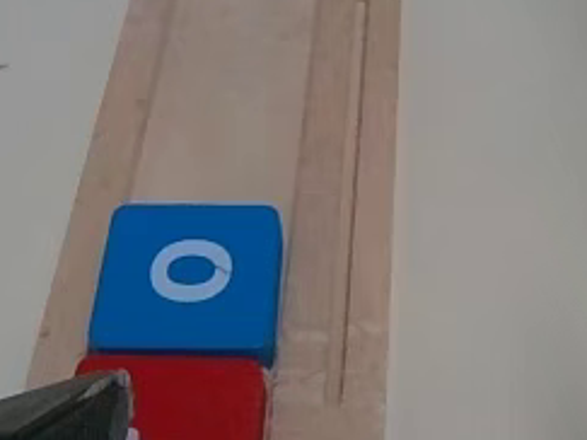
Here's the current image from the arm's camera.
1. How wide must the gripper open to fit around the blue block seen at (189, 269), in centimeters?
3.0 centimeters
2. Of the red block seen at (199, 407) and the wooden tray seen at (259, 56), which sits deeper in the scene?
the wooden tray
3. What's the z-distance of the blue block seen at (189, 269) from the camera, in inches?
6.4 inches
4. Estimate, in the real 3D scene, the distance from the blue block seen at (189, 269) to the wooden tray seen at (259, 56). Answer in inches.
2.4 inches
